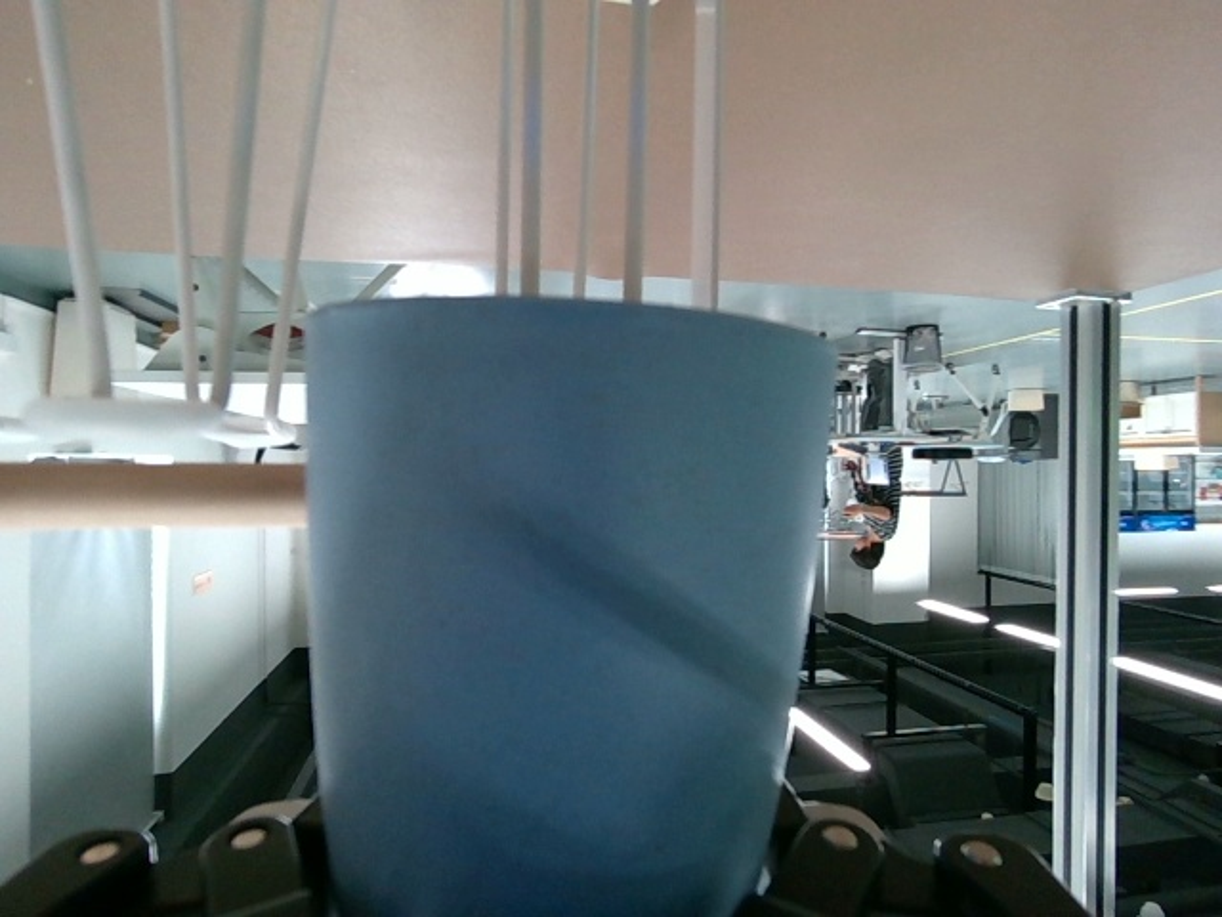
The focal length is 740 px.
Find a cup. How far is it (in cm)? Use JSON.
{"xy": [564, 612], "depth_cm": 9.0}
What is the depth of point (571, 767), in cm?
9.3
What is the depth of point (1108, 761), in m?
0.719
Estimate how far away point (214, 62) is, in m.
0.282
